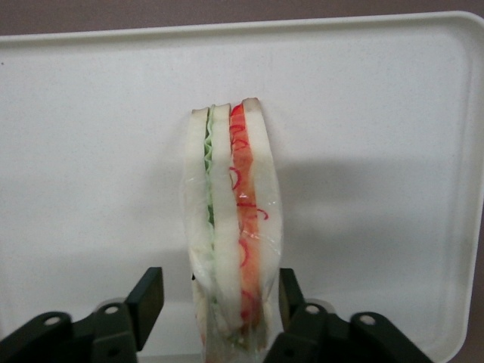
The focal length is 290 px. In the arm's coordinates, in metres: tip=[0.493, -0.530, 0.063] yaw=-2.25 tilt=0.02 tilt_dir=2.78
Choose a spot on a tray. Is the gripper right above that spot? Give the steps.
Tray: at (372, 100)
Spot straight below the gripper: (222, 279)
Gap right in the image ≈ 0.102 m
Gap up in the image ≈ 0.101 m
Image right, in the arm's axes = (cos(yaw), sin(yaw)) = (cos(-2.25), sin(-2.25)) = (-0.628, -0.778)
Image up, in the arm's axes = (-sin(yaw), cos(yaw)) = (0.778, -0.628)
Move = gap right × image right + gap up × image up = 0.102 × (-0.628, -0.778) + 0.101 × (0.778, -0.628) = (0.015, -0.143) m
Target = tip + move = (0.493, -0.530) + (0.015, -0.143) = (0.508, -0.673) m
Distance to move = √(0.015² + (-0.143)²) = 0.144 m
Lined up (within 0.02 m)? 0.144 ≥ 0.02, so no
